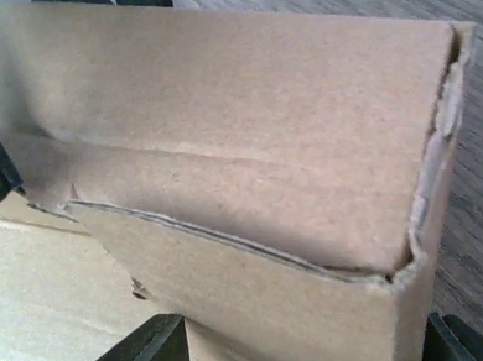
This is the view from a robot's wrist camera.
What planar move lines the claw up with the paper box seen at (255, 160), no forward motion in centimeters? Number only. Count left and up as positive.
(+0.8, +4.2)

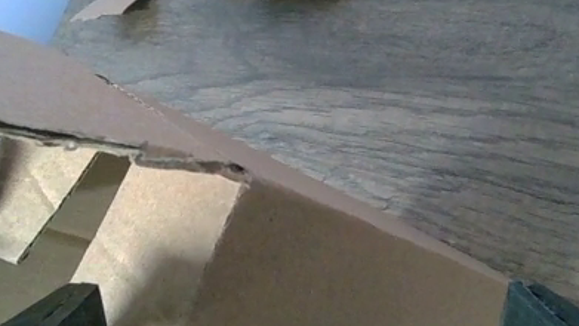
What planar move lines the claw up with the paper box seen at (290, 325), no forward motion in centimeters? Number only. Use signs: + is left and up.
(+0.2, -0.8)

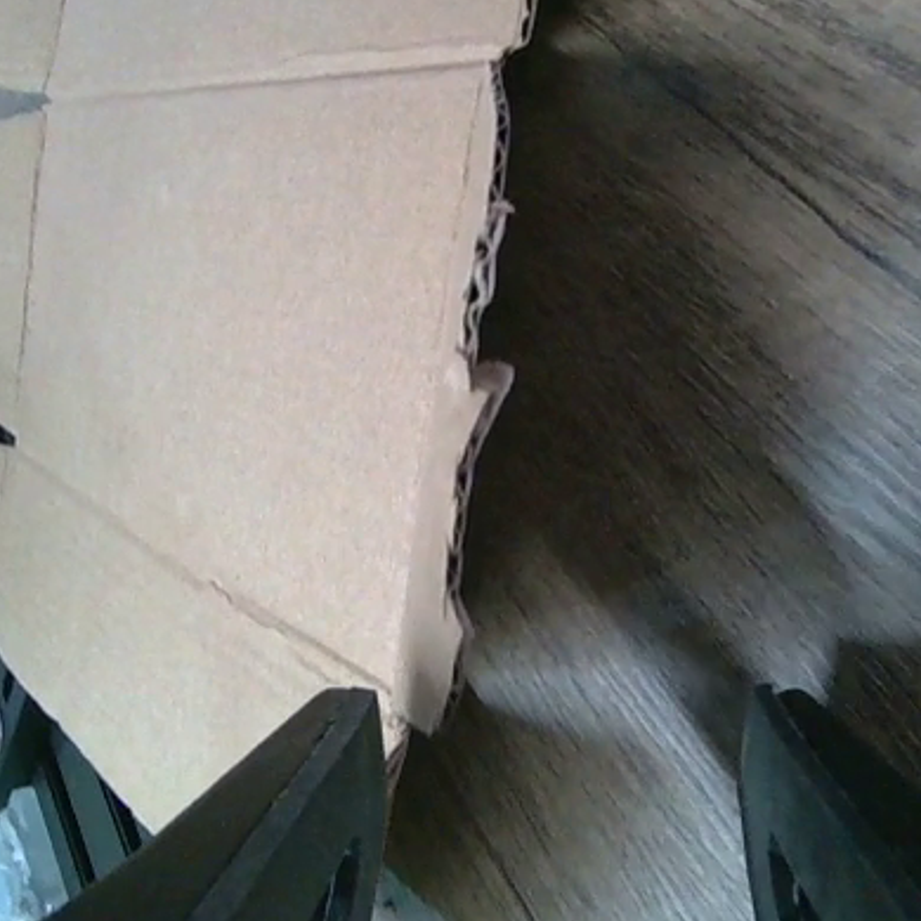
What planar move lines the claw up with the paper box seen at (208, 275), no forward motion in centimeters? Number only. Positive means left and up.
(+6.7, +2.1)

